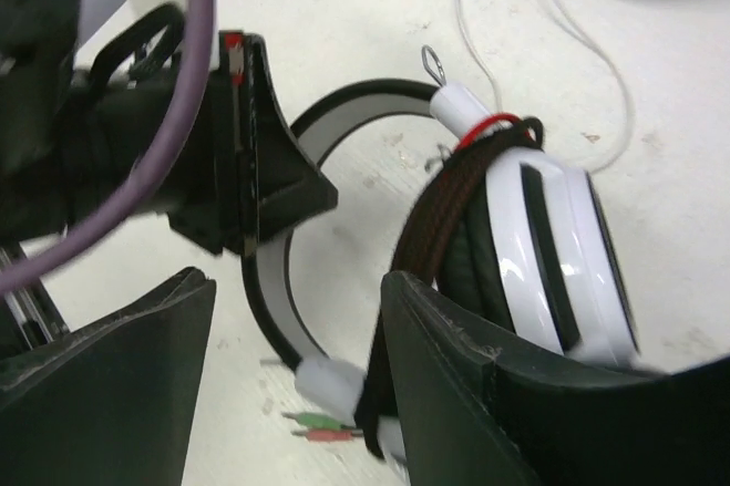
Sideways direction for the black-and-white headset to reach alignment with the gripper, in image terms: left.
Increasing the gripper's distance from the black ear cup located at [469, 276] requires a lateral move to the left.
